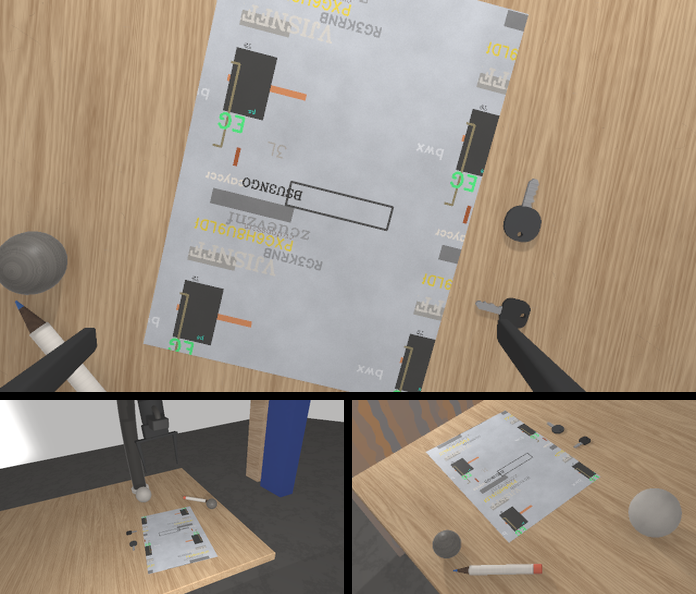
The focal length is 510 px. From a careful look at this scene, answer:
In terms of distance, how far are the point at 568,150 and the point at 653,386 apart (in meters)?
0.193

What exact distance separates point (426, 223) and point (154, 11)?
0.240 metres

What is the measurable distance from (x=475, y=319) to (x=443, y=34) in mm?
207

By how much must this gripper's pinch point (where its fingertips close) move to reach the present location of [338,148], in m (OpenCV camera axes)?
(0.006, -0.068, 0.235)

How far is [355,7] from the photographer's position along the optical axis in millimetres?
351

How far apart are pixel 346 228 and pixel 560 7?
214mm

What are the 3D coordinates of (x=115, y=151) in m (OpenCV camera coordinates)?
(-0.164, -0.031, 0.361)

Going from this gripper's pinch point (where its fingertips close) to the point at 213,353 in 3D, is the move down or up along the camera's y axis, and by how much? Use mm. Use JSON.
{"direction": "down", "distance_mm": 82}

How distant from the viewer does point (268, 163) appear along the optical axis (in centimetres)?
36.3

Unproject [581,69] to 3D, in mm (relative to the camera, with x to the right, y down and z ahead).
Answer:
(164, -89, 359)

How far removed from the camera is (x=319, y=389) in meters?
0.385

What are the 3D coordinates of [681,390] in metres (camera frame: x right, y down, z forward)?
(0.254, 0.148, 0.389)

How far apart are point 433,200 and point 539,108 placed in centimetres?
9.8

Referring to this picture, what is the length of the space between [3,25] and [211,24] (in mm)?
142

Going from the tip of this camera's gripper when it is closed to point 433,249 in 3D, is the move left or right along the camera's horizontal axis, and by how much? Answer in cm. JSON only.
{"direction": "right", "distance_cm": 7.5}

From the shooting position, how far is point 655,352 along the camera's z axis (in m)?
0.385

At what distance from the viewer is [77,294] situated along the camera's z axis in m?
0.373

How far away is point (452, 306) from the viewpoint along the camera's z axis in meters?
0.378

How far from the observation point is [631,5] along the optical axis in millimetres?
354

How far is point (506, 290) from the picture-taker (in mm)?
377

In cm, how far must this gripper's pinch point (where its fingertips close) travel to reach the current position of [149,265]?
27.7

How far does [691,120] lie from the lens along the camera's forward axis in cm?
36.4
